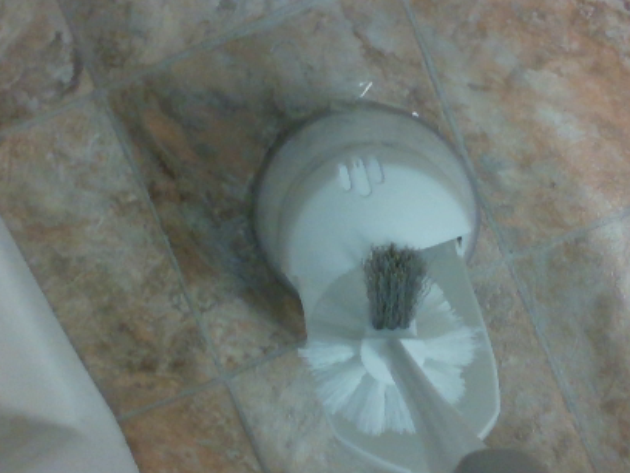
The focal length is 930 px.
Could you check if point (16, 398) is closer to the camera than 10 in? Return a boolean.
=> false
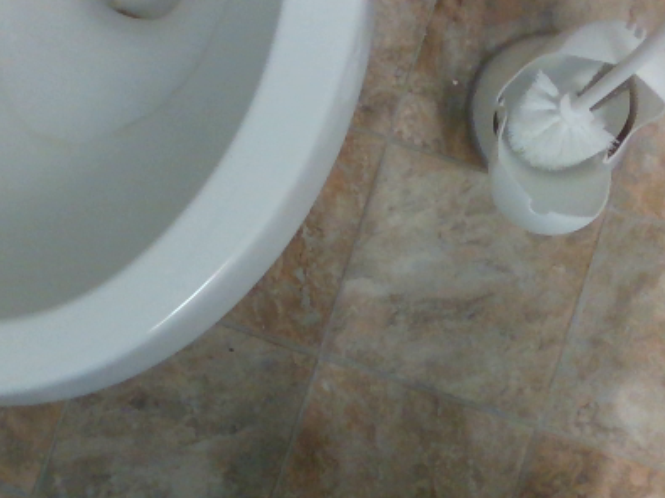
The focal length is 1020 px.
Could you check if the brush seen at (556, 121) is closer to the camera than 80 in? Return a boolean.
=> true
